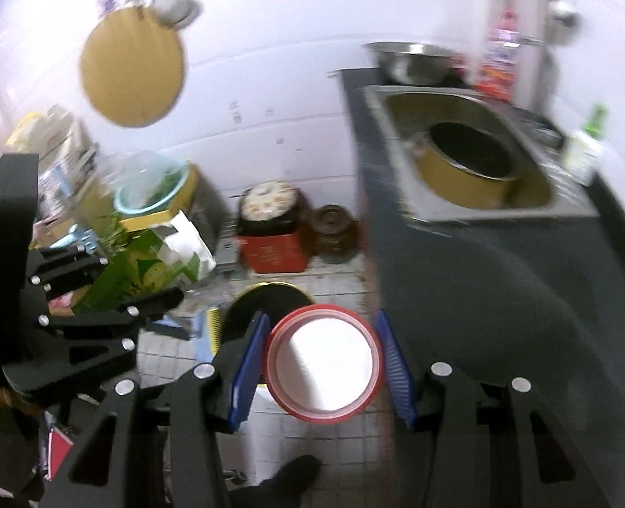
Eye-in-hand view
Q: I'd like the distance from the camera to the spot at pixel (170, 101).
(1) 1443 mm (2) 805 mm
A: 2
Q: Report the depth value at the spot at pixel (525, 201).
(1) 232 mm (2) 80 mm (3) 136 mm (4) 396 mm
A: 4
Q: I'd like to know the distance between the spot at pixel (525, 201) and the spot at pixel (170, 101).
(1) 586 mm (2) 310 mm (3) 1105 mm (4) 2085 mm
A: 3
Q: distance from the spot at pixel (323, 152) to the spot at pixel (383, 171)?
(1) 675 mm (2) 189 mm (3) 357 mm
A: 1
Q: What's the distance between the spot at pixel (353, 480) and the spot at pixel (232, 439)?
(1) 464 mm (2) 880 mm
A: 1
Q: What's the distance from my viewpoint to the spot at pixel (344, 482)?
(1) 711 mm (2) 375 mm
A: 1
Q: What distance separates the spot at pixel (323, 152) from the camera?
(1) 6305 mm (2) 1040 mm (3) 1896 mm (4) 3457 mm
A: 2
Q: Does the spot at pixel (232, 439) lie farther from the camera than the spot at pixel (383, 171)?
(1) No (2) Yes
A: 2
